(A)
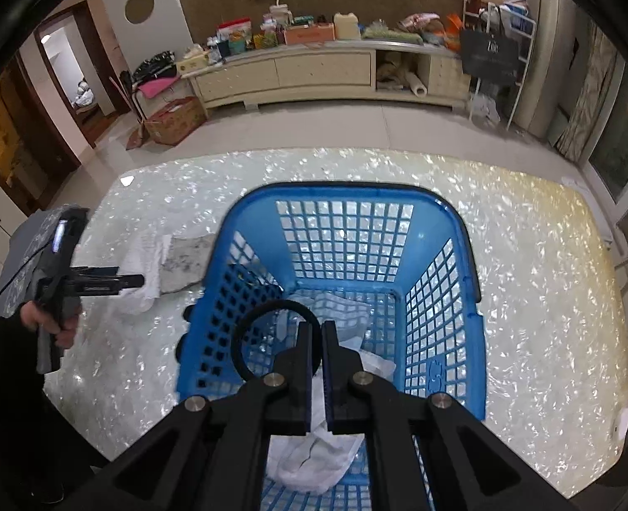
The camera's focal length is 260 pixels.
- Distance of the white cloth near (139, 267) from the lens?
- approximately 11.5 in
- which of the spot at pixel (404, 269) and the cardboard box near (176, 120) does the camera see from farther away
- the cardboard box near (176, 120)
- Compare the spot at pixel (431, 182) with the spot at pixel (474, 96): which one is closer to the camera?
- the spot at pixel (431, 182)
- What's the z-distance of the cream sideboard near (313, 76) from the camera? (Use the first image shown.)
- approximately 48.1 in
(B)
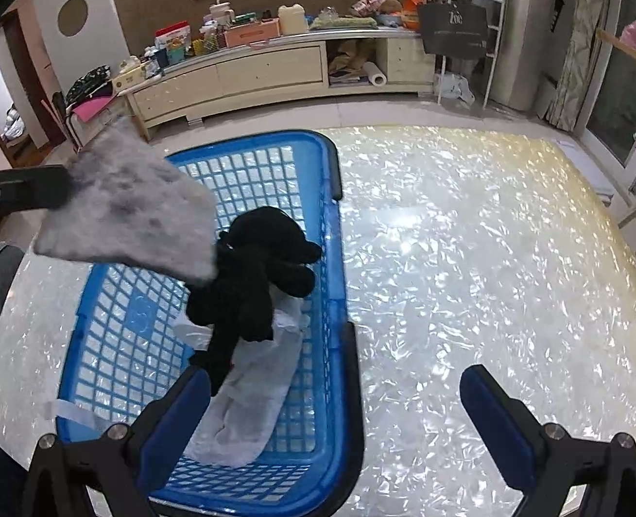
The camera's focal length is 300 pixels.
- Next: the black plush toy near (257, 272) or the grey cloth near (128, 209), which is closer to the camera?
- the grey cloth
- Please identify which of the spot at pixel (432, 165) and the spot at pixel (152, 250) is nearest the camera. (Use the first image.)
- the spot at pixel (152, 250)
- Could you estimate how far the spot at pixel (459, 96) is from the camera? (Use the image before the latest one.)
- approximately 45.6 in
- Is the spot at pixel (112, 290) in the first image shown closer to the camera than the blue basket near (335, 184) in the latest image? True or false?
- false
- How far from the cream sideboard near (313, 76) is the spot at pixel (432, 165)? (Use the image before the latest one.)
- approximately 49.2 in
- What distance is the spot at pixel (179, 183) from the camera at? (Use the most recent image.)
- approximately 5.9 in
